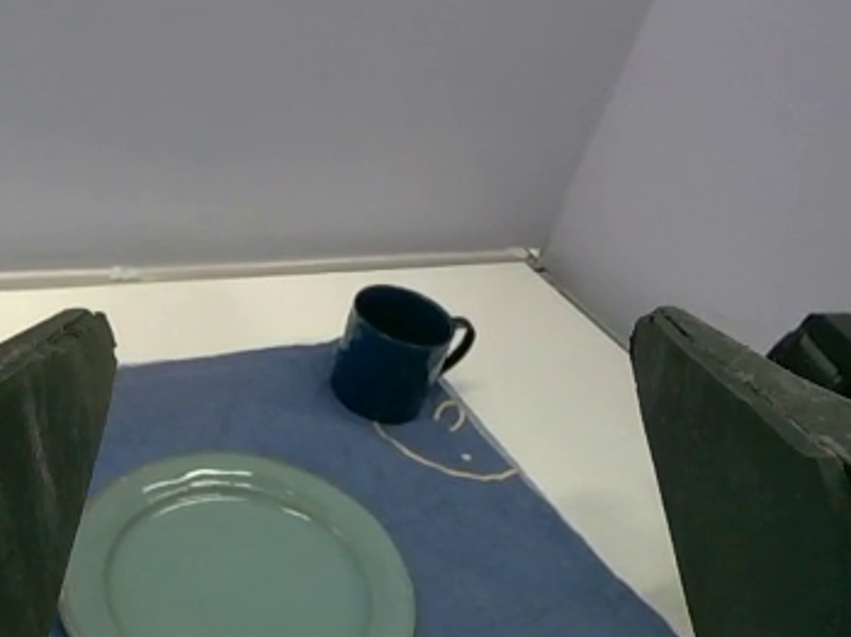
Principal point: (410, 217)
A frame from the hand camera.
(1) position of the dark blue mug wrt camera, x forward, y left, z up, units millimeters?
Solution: (759, 12, -110)
